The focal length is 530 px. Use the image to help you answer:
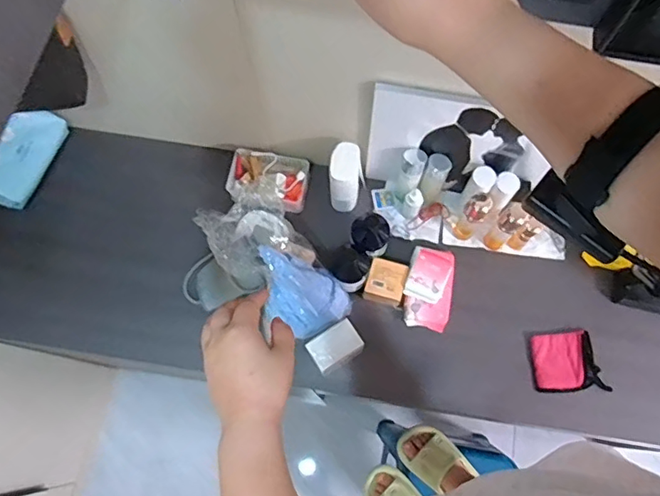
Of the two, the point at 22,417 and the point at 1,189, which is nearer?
the point at 1,189

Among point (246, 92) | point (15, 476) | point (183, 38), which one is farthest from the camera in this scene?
point (15, 476)

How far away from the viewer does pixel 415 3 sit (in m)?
0.31

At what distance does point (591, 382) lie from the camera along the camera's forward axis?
1070 mm

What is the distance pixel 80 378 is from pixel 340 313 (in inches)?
42.03

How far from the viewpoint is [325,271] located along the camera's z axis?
1.03 m

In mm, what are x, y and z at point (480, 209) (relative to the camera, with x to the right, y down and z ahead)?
(296, -74, 1022)

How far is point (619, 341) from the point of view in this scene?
106.6 cm

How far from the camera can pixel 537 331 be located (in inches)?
43.77

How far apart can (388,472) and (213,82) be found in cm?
95.8

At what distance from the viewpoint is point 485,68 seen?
30.6cm

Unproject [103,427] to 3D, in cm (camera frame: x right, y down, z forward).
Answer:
(-72.0, 57.3, 172.9)

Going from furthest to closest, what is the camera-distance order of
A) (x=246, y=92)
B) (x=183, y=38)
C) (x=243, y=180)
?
(x=243, y=180) → (x=246, y=92) → (x=183, y=38)

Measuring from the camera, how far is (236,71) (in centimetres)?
95.7

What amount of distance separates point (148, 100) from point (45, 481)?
3.939ft

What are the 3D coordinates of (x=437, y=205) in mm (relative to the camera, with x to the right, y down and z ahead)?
(242, -95, 1180)

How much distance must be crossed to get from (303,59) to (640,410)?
3.113 ft

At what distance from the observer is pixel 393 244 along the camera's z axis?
3.700ft

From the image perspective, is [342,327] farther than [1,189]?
No

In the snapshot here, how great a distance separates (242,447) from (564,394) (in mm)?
888

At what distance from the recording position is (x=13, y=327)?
111.1 cm

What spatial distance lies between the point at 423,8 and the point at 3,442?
5.459 ft

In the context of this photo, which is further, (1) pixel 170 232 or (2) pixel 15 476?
(2) pixel 15 476
